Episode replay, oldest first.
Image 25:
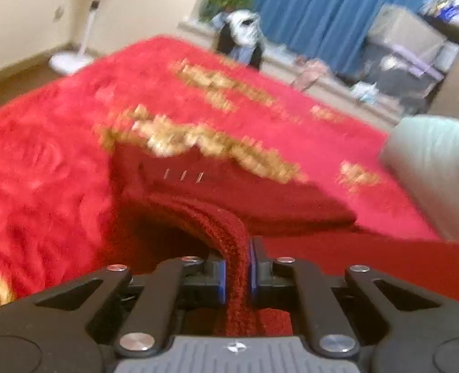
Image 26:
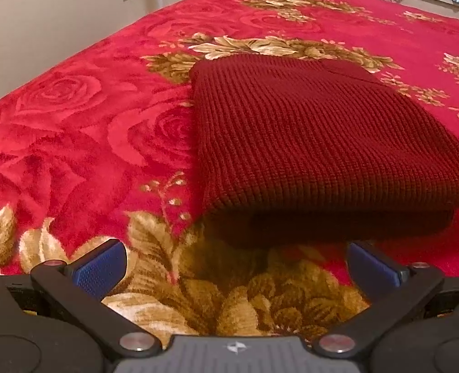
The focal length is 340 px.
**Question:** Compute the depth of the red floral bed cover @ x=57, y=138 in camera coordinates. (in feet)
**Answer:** 1.3 ft

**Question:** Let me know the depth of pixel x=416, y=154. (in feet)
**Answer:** 0.8 ft

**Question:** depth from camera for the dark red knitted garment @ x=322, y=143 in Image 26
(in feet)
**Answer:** 0.8 ft

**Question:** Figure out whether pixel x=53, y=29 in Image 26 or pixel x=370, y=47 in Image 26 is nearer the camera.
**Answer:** pixel x=370, y=47 in Image 26

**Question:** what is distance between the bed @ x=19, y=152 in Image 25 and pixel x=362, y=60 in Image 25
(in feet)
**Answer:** 8.9 ft

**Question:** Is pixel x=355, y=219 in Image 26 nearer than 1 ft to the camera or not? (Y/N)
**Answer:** Y

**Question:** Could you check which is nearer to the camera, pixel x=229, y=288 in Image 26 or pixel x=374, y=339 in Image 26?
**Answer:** pixel x=374, y=339 in Image 26

